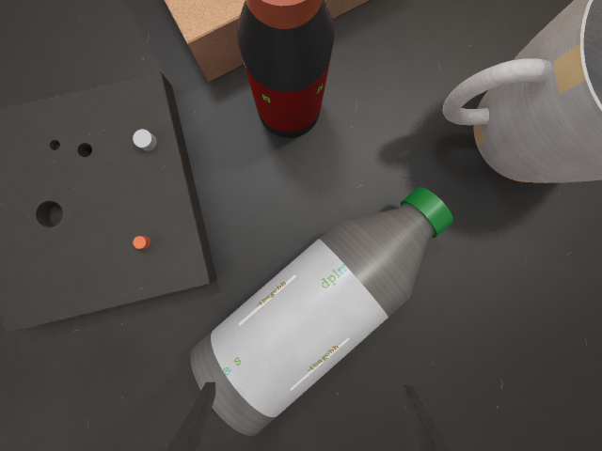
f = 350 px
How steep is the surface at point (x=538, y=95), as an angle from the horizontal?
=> Approximately 88 degrees
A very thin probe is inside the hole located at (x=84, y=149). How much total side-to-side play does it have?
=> Approximately 0.9 centimeters
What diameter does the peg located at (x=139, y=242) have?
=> Approximately 0.8 centimeters
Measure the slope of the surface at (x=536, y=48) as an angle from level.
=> Approximately 87 degrees
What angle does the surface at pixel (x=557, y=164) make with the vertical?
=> Approximately 4 degrees
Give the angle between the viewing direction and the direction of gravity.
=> Approximately 3 degrees
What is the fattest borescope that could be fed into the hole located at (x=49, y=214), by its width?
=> Approximately 1.7 centimeters
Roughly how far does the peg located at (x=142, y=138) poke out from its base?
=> Approximately 0.8 centimeters
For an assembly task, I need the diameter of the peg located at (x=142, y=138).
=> Approximately 1.1 centimeters
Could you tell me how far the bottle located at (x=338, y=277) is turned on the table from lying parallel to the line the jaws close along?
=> Approximately 41 degrees
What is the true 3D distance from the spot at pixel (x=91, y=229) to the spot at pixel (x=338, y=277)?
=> Approximately 15.9 centimeters
